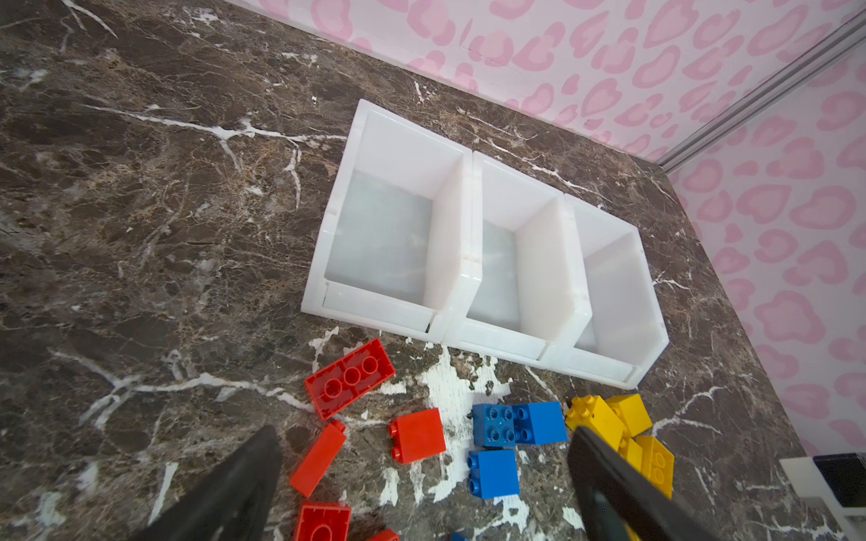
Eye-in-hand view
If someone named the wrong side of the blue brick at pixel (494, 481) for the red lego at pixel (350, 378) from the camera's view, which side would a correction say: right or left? left
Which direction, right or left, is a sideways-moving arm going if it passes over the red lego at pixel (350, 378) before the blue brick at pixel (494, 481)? right
